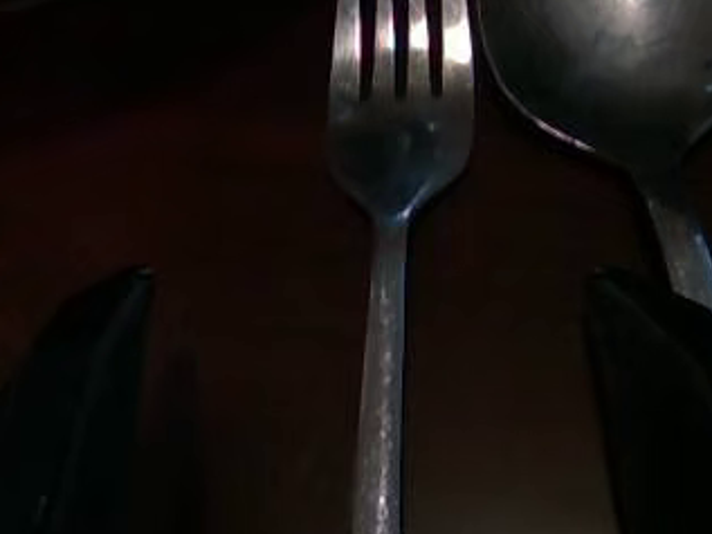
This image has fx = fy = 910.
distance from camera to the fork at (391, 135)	122 mm
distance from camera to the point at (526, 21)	135 mm
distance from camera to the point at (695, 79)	126 mm
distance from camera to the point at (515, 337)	115 mm
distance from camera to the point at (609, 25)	127 mm
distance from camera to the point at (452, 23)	148 mm
